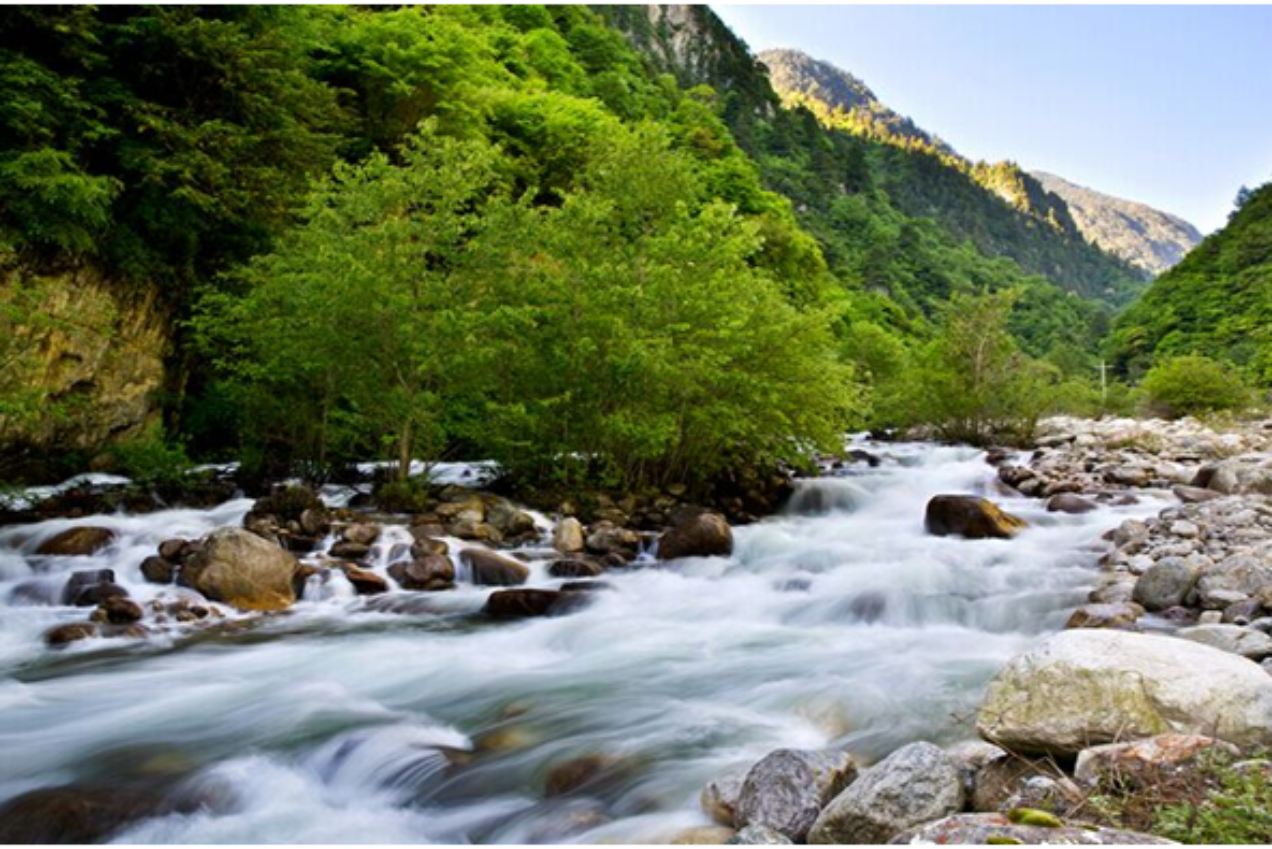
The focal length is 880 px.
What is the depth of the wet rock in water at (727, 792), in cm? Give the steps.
Opposite edges: (744, 764), (732, 827)
Real size ≈ 31.8 cm
Size in pixels = √((744 - 732)² + (827 - 764)²) = 64 px
Distance from the camera = focal length × real size / size in pixels = 880 × 31.8 / 64 = 437.2 cm
